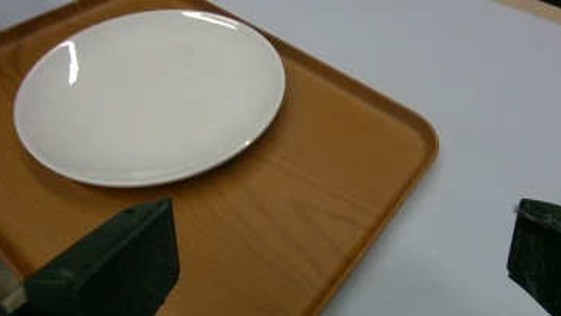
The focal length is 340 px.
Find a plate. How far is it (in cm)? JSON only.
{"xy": [150, 97], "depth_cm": 28.2}
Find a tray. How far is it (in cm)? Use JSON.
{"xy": [283, 215], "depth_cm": 23.1}
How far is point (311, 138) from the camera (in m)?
0.269
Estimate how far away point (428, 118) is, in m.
0.291
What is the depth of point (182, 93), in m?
0.286
